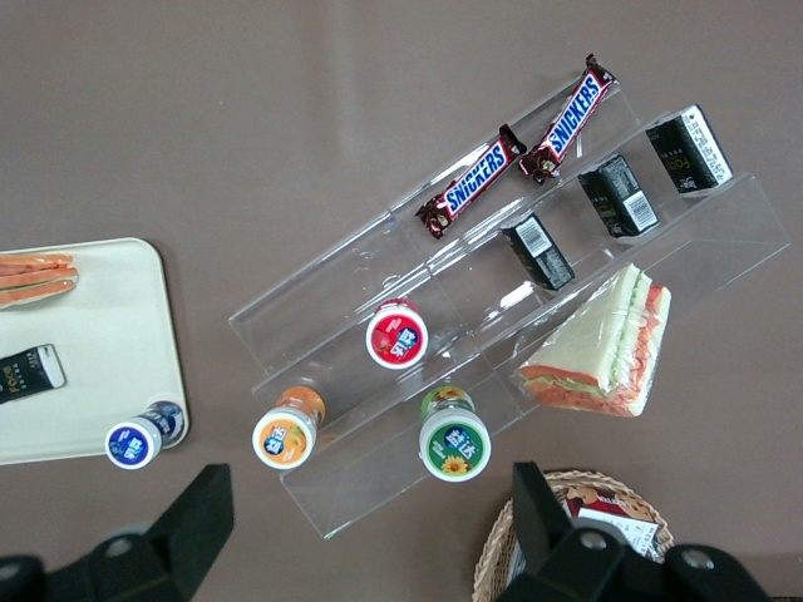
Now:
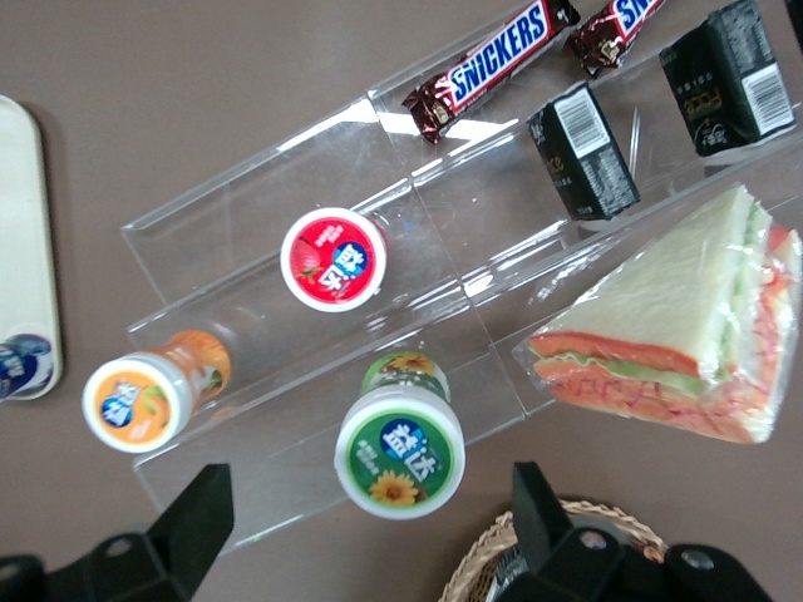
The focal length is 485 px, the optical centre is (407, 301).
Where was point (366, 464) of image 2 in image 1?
[438, 454]
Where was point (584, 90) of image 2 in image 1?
[532, 218]
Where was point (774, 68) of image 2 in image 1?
[641, 193]
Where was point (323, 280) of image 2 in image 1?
[392, 351]
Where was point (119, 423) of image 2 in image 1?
[276, 452]
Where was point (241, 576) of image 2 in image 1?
[333, 559]
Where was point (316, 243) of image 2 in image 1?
[386, 330]
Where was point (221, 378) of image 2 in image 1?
[320, 415]
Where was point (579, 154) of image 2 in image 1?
[534, 255]
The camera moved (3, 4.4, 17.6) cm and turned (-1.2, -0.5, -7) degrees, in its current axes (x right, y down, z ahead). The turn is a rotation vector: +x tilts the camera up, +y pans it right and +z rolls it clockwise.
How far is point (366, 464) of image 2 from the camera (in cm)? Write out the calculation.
In image 1: (438, 454)
Lens distortion: small
Corrected for the turn = (438, 454) rotated by (1.2, 0.5, 7) degrees = (424, 446)
Parallax in x = 424 - 366 = 58 px
Pixels from centre = 424 - 407 = 17 px
Depth = (focal length * move right - pixels from centre * move ahead) / parallax = (485 * 3 - 17 * 17.6) / 58 = (1455 - 299.2) / 58 = 1155.8 / 58 = 19.9 cm
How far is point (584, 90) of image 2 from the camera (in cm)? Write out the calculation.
In image 1: (532, 218)
Lens distortion: small
Corrected for the turn = (532, 218) rotated by (1.2, 0.5, 7) degrees = (547, 224)
Parallax in y = 224 - 90 = 134 px
Pixels from centre = 224 - 301 = -77 px
Depth = (focal length * move down - pixels from centre * move ahead) / parallax = (485 * 4.4 - (-77) * 17.6) / 134 = (2134 - (-1355.2)) / 134 = 3489.2 / 134 = 26.0 cm
